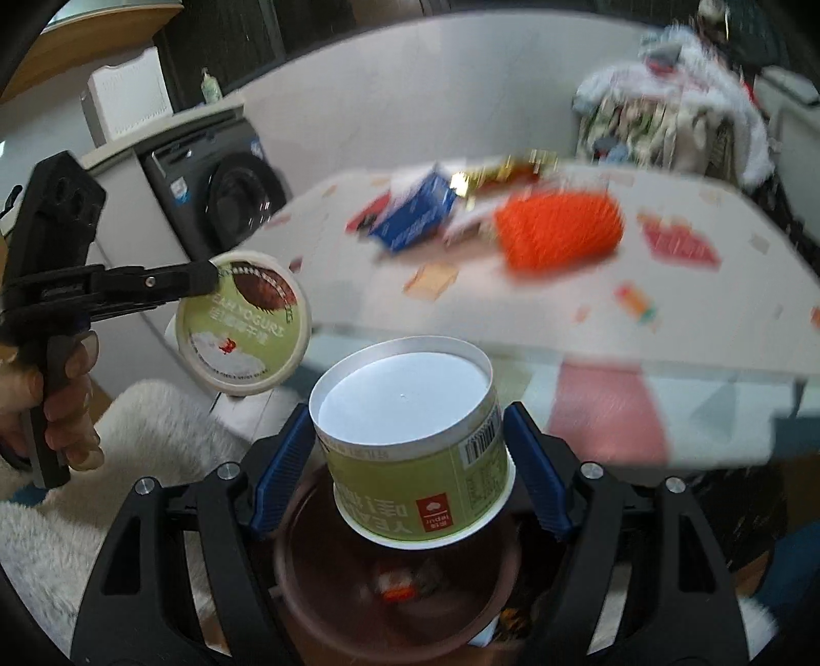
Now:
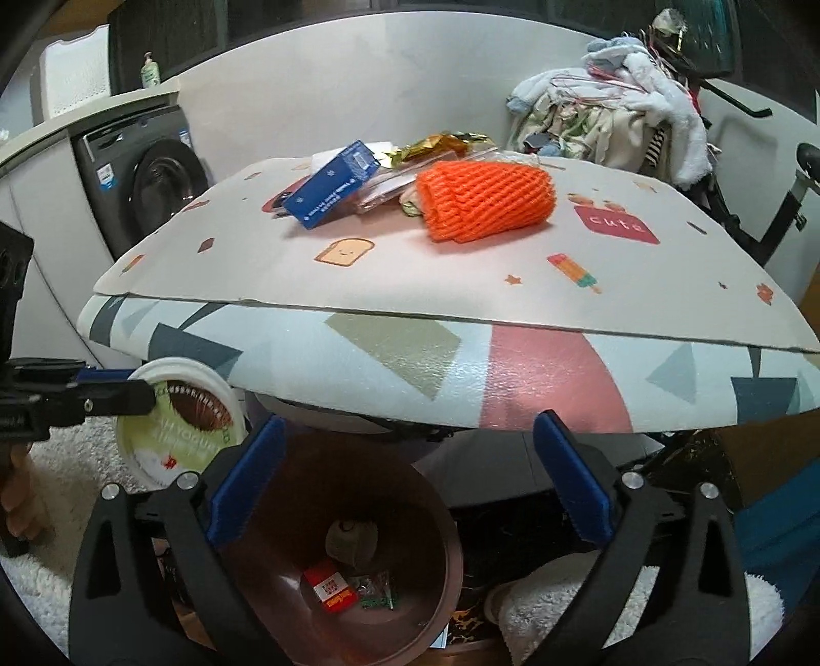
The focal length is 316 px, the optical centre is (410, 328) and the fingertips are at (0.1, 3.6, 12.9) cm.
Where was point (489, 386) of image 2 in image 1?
[553, 419]
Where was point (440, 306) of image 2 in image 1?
[516, 342]
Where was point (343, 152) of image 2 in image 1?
[422, 188]
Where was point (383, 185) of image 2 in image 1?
[462, 218]
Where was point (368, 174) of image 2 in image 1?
[447, 207]
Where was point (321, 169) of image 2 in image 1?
[404, 204]
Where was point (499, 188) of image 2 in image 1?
[569, 222]
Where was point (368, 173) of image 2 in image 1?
[447, 206]
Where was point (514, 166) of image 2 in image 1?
[582, 196]
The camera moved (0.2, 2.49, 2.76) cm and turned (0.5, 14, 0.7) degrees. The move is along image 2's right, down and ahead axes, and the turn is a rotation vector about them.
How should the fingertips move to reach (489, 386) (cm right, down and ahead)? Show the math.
Match in image 1: (553, 419)
Lens distortion: too large to triangulate
Depth ≈ 15.7 cm
Right of the camera = (x - centre x) · depth / focal length = (489 - 410) · 15.7 / 316 = 3.9 cm
Down from the camera = (y - centre y) · depth / focal length = (386 - 328) · 15.7 / 316 = 2.9 cm
From the fingertips = (right, down, depth) - fingertips = (3.9, 2.9, 15.7) - (0.1, 3.6, 12.9) = (3.8, -0.7, 2.8) cm
If I closed now, would that point be between the fingertips? no
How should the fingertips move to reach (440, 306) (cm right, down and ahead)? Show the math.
Match in image 1: (516, 342)
Lens distortion: small
With the camera's turn undone = (516, 342) rotated by (-0.5, -14, -0.7) degrees = (435, 343)
Shift in y = 343 - 306 = 37 px
Pixels from centre = 343 - 328 = 15 px
Depth = (focal length · move down - pixels from centre · move ahead) / shift = (316 · 2.49 - 15 · 2.76) / 37 = (786.84 - 41.4) / 37 = 745.44 / 37 = 20.1 cm
Right of the camera = (x - centre x) · depth / focal length = (440 - 410) · 20.1 / 316 = 1.9 cm
Down from the camera = (y - centre y) · depth / focal length = (306 - 328) · 20.1 / 316 = -1.4 cm
From the fingertips = (right, down, depth) - fingertips = (1.9, -1.4, 20.1) - (0.1, 3.6, 12.9) = (1.8, -5.0, 7.2) cm
If I closed now, would that point be between the fingertips? no
